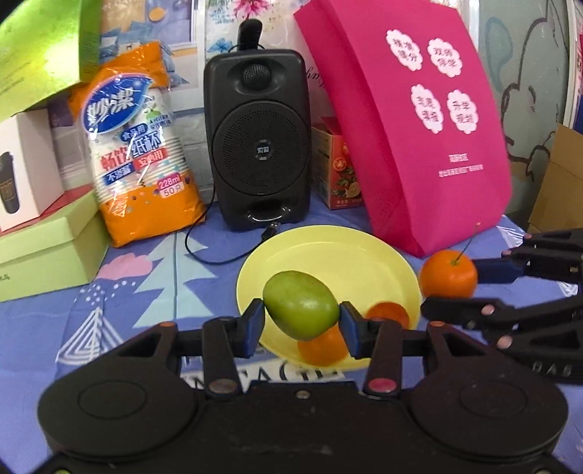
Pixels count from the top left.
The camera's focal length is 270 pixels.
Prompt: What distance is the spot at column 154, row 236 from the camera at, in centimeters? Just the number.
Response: 34.4

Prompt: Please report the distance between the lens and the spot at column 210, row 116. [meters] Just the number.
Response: 0.275

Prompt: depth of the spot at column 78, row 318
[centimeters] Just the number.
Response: 21.8

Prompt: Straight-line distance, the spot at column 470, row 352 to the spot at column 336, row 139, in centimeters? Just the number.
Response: 32.1

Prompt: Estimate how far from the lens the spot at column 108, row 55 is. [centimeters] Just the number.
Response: 25.3

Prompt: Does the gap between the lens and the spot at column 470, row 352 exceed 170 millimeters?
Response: No.

